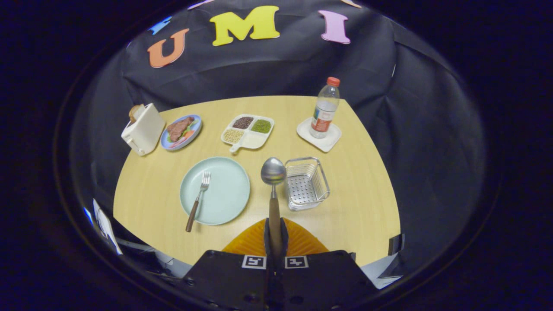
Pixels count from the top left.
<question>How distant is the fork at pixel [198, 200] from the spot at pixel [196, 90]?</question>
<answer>Approximately 27.1 inches.</answer>
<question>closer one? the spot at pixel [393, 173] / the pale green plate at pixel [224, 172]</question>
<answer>The pale green plate at pixel [224, 172], I think.</answer>
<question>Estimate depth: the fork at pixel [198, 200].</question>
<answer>11.8 inches.</answer>
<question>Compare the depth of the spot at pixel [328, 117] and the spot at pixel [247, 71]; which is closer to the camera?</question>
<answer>The spot at pixel [328, 117] is closest.</answer>
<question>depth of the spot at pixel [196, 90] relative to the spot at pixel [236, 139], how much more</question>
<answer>That's about 6.2 inches.</answer>
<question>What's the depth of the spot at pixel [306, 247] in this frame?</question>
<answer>3.1 inches, roughly.</answer>
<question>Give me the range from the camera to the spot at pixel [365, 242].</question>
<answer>The camera is 9.0 inches from the spot at pixel [365, 242].</answer>
